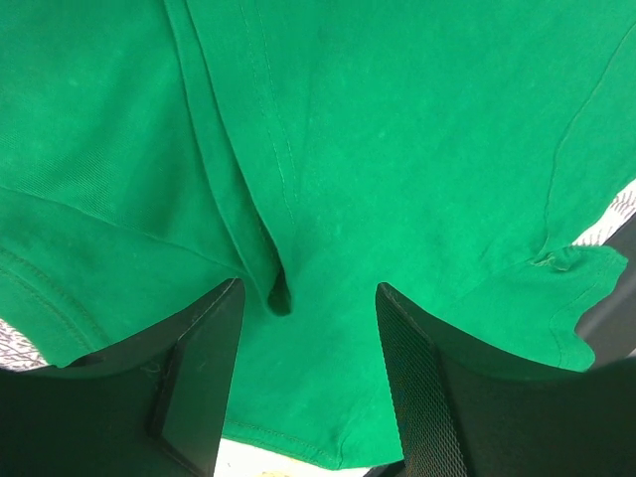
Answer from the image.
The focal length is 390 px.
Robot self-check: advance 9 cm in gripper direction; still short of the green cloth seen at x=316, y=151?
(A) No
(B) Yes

(A) No

